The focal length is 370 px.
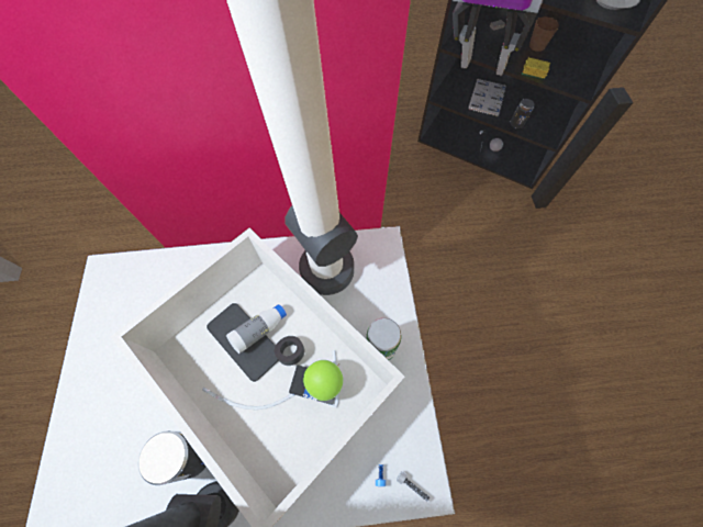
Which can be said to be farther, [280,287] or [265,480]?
[280,287]

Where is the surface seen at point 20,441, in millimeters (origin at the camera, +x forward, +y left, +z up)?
(1412, 1277, -688)

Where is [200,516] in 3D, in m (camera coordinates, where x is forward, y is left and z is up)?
(0.491, 0.202, -0.339)

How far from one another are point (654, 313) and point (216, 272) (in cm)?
186.1

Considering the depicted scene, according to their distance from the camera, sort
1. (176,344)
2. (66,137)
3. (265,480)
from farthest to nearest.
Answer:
(66,137)
(176,344)
(265,480)

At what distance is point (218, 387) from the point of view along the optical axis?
2.291 feet

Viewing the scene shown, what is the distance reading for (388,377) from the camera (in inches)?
24.97

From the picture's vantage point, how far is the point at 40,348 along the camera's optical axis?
5.147ft

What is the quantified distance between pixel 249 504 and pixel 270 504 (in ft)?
0.308

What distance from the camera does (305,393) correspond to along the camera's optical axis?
67.5cm

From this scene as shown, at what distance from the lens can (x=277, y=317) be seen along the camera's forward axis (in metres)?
0.727

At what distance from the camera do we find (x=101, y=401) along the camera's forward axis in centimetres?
69.1

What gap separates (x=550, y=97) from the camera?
1807 mm

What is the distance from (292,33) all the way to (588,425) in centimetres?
170.3

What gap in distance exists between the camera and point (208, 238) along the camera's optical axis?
120.6 cm

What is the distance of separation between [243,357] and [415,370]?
1.106 feet

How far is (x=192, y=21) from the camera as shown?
0.603m

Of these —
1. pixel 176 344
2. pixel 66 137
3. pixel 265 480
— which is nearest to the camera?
pixel 265 480

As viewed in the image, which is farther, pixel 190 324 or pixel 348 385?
pixel 190 324

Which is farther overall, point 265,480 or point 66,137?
point 66,137

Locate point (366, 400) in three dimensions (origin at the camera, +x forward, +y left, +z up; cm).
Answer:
(68.7, -2.8, -25.7)

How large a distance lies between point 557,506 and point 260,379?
4.192 ft

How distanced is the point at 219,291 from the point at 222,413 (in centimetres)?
23.7
